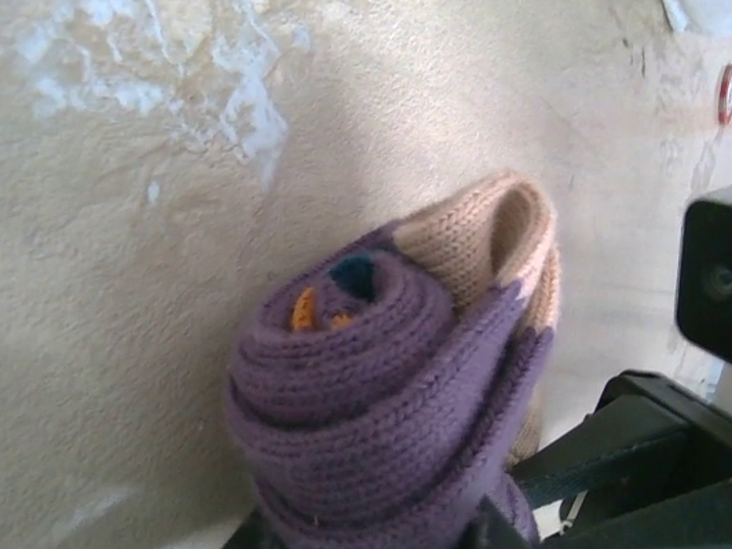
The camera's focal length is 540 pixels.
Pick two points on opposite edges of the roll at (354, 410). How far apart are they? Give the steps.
True span ~ 4.0 cm
Edges: (227, 410), (527, 410)
Span in pixels = 527 - 227 = 300 px
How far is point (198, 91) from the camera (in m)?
0.082
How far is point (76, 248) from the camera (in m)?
0.073
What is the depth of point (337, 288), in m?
0.074
